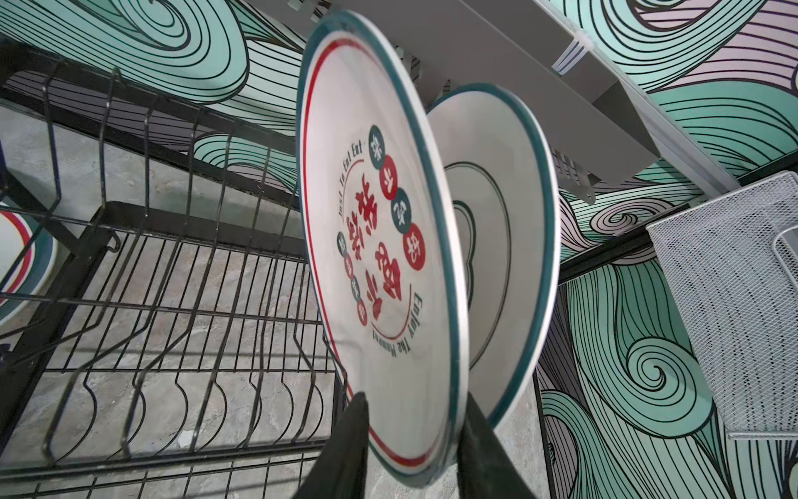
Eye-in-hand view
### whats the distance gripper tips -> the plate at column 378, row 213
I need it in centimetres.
roughly 7.1 cm

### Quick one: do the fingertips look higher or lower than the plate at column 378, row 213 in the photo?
lower

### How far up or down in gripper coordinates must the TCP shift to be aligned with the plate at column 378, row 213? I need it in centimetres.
up: 4.5 cm

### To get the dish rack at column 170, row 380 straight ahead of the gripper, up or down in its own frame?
down

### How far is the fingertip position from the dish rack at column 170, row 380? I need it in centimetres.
roughly 35.1 cm

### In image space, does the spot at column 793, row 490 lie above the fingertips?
no

